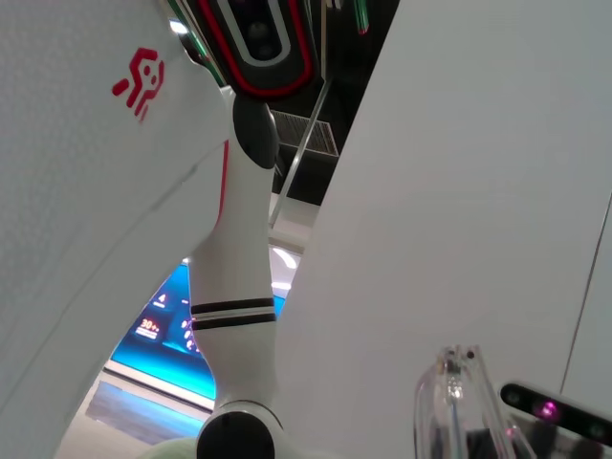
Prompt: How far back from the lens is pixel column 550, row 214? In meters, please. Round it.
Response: 0.9 m

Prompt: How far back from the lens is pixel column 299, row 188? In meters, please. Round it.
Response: 4.1 m

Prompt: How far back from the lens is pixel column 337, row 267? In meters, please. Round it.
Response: 0.9 m

